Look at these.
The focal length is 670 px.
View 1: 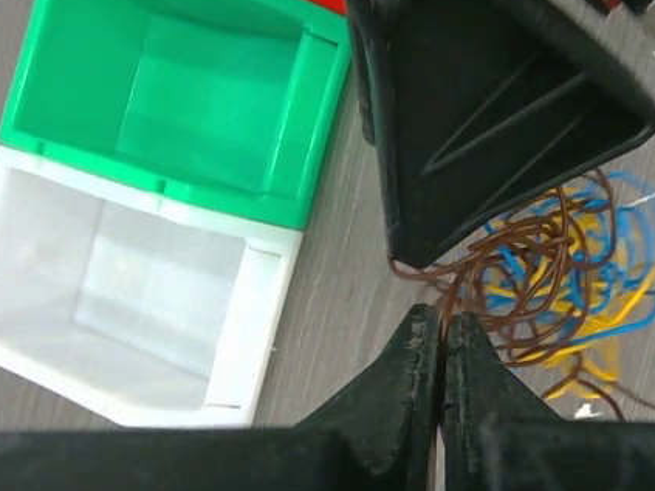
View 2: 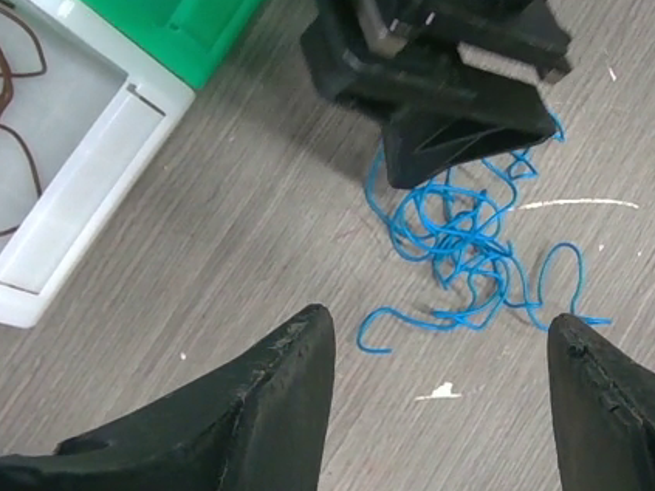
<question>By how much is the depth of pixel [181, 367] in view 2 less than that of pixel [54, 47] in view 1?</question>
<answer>9 cm</answer>
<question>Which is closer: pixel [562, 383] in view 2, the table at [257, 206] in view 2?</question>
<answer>pixel [562, 383] in view 2</answer>
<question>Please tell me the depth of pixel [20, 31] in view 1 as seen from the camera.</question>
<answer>about 54 cm</answer>
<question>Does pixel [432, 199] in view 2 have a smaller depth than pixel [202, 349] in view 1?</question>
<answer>yes</answer>
